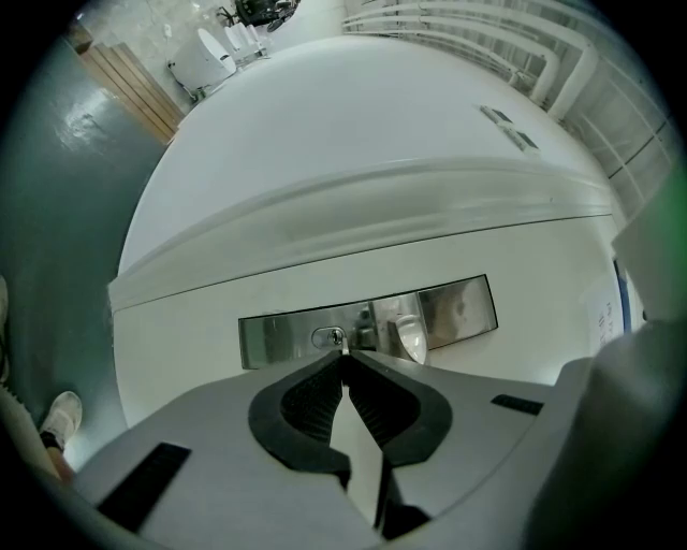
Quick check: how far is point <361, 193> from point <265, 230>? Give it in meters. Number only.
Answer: 0.14
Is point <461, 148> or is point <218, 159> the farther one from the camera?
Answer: point <218, 159>
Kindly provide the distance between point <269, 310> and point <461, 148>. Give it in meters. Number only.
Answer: 0.39
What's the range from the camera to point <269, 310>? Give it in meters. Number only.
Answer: 0.19
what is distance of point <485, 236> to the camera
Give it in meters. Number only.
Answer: 0.17
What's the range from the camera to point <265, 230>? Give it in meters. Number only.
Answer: 0.21
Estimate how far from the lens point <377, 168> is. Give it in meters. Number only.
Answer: 0.19
